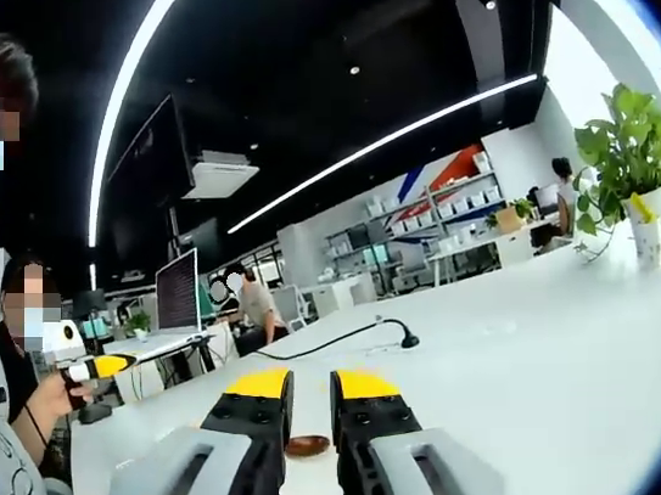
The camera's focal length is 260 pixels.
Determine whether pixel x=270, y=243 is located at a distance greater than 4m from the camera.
yes
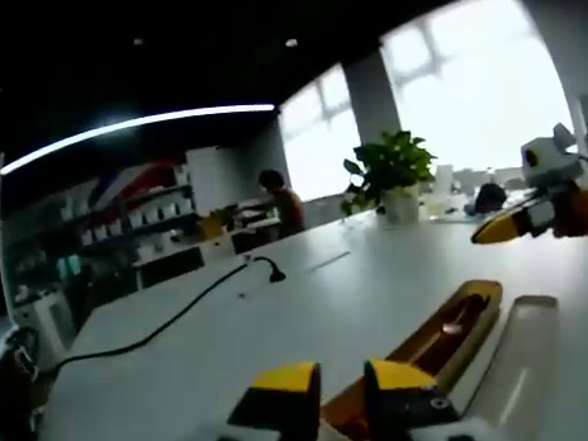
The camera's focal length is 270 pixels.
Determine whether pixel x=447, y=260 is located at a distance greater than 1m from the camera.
no
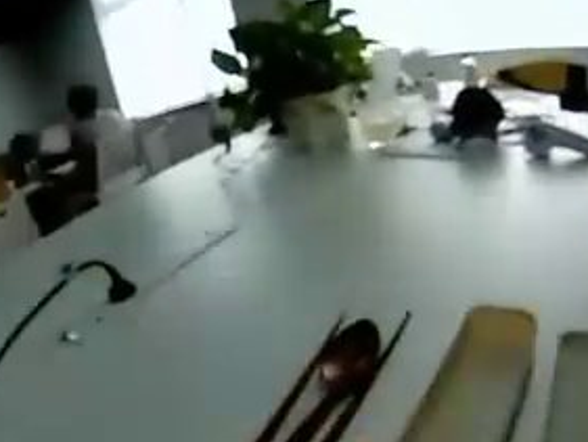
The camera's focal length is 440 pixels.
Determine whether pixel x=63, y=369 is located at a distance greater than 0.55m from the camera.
no
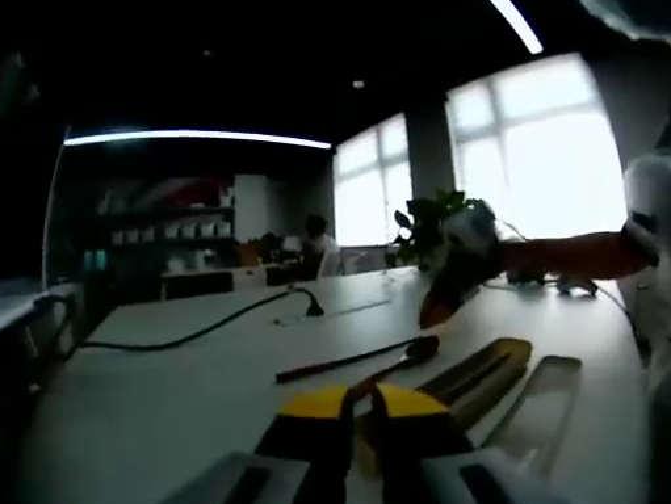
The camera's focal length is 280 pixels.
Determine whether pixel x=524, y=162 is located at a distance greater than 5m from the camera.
no
